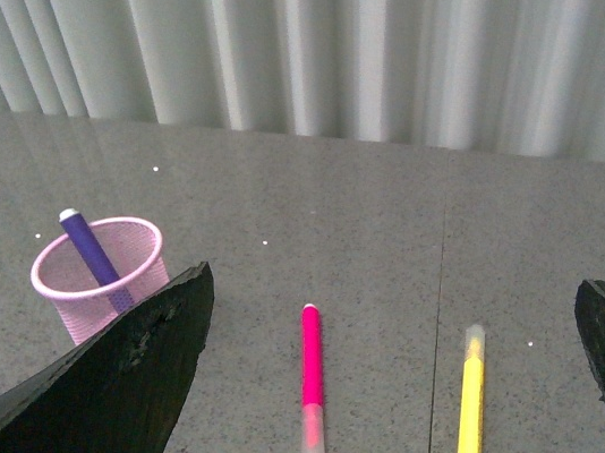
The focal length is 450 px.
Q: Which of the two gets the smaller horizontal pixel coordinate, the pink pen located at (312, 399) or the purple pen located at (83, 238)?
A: the purple pen
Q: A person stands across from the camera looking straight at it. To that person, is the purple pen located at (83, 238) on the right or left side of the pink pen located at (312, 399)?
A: right
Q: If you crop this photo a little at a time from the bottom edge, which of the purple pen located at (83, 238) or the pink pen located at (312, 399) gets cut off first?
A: the pink pen
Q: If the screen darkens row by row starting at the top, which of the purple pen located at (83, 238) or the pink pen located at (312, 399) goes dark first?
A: the purple pen
